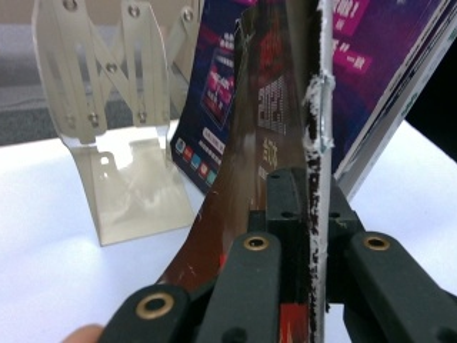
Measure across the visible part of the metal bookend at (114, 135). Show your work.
Actual size ≈ 19.2 cm
Edge pixels: (95, 26), (133, 237)
Apparent size = √((133 - 95)² + (237 - 26)²) = 214 px
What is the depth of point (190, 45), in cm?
30.7
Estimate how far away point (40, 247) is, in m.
0.256
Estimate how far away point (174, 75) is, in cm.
33.0
